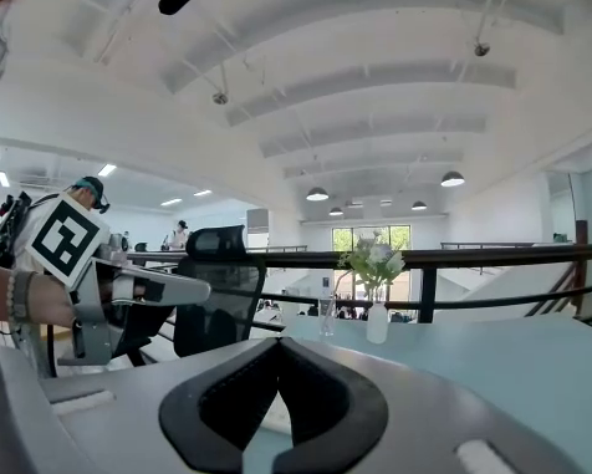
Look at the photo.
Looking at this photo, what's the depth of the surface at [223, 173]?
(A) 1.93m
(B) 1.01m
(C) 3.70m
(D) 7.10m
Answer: C
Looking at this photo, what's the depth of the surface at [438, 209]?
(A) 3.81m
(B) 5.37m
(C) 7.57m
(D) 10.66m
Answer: B
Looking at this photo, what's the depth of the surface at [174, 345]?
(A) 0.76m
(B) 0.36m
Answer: A
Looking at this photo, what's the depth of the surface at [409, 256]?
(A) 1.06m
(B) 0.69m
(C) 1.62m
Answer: B
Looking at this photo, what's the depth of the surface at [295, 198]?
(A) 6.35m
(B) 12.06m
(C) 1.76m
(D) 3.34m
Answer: A
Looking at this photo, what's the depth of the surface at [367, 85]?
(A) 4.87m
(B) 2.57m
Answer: B
